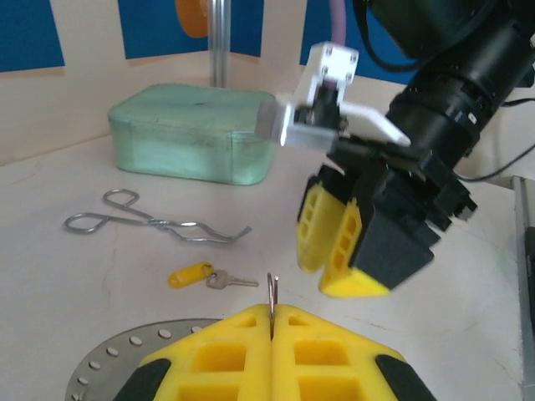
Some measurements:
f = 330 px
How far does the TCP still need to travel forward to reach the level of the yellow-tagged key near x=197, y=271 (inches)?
8.3 inches
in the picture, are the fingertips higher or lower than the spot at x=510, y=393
higher
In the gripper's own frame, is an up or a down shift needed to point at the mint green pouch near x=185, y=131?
down
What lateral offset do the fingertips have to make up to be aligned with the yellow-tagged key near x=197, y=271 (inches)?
left: 3.0 inches
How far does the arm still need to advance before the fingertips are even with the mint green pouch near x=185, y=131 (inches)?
16.1 inches
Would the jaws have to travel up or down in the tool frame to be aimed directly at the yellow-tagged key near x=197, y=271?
down
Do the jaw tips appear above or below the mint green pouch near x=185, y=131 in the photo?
below
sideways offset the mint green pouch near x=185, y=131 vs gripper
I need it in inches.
left: 5.0 inches
